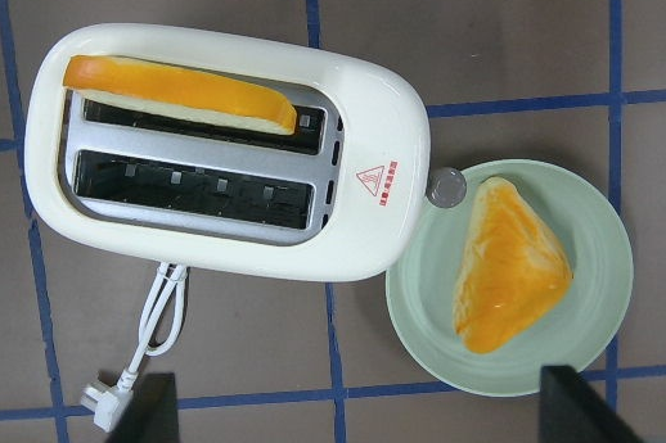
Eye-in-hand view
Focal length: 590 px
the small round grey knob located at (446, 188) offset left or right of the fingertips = 2.6in right
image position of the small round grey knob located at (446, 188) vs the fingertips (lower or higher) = higher
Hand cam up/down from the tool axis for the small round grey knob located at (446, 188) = up
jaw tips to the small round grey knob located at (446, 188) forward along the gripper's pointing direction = 7.5in
